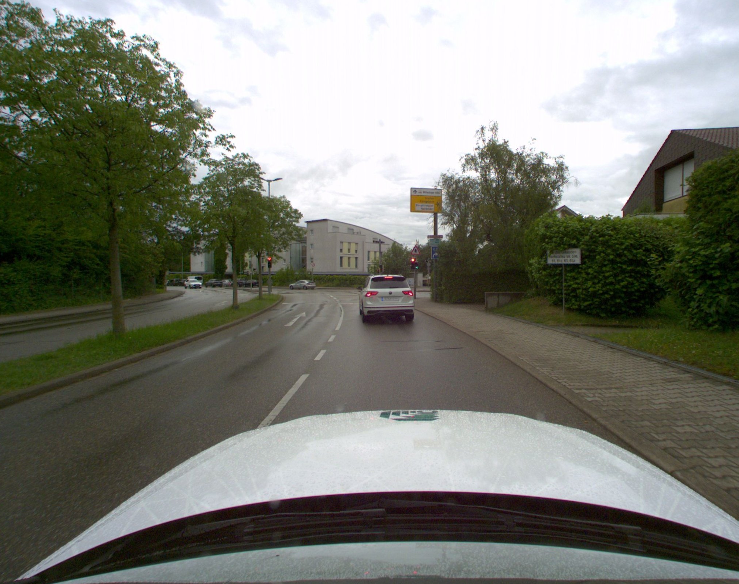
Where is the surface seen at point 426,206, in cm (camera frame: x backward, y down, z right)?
(-2166, -524, 361)

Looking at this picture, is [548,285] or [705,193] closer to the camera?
[705,193]

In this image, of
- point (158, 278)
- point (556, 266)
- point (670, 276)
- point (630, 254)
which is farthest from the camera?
point (158, 278)

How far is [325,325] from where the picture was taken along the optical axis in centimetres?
1206

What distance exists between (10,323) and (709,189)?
2215 centimetres

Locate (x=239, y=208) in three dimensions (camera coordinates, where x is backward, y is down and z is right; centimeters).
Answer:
(-1416, -322, -492)

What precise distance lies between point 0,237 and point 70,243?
2.65 metres

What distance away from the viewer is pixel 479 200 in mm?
17723

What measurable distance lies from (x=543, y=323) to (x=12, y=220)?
2500 cm

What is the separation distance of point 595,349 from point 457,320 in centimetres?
547

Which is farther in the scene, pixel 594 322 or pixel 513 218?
pixel 513 218

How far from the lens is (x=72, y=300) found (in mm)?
21978

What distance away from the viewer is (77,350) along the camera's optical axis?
7720mm

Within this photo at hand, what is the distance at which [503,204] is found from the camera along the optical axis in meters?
17.8

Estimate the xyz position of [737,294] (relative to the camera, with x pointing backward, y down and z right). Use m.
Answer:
(-5.44, 0.05, 6.26)

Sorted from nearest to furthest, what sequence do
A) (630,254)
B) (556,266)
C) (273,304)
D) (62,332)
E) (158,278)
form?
(630,254)
(556,266)
(62,332)
(273,304)
(158,278)

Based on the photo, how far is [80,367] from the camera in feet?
21.4

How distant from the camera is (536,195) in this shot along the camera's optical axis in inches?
664

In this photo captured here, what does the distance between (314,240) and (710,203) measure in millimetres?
68007

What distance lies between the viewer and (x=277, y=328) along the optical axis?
37.7ft

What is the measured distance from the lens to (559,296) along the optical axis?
10.4 metres

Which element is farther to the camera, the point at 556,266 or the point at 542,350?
the point at 556,266

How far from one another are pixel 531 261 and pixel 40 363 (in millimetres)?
11787
